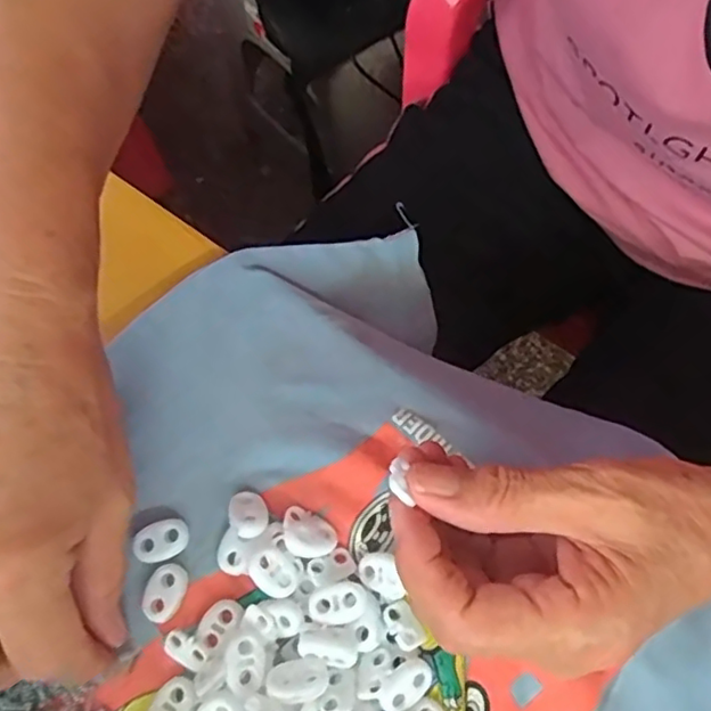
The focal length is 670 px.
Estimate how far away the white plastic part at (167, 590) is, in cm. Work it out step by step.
Endpoints: (177, 564), (151, 622)
Real size ≈ 2.6 cm
Size in the image = sqrt((177 - 151)^2 + (622 - 564)^2) = 64 px
Depth = focal length * real size / size in the image = 670 * 2.6 / 64 = 27.2 cm
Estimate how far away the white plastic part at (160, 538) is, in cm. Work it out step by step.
Endpoints: (132, 541), (188, 541)
Real size ≈ 2.3 cm
Size in the image = 188 - 132 = 56 px
Depth = focal length * real size / size in the image = 670 * 2.3 / 56 = 27.5 cm
